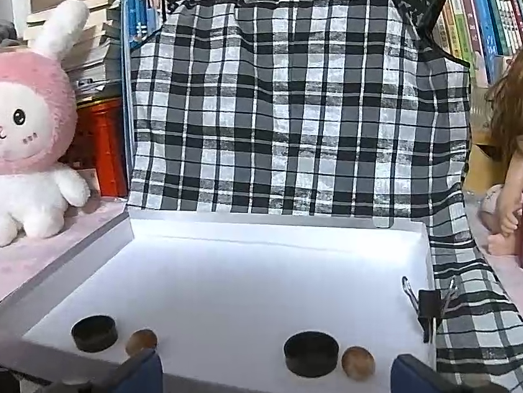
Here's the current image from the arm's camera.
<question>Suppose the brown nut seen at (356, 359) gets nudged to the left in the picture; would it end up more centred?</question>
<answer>yes</answer>
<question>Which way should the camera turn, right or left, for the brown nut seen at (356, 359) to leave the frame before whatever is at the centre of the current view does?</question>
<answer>left</answer>
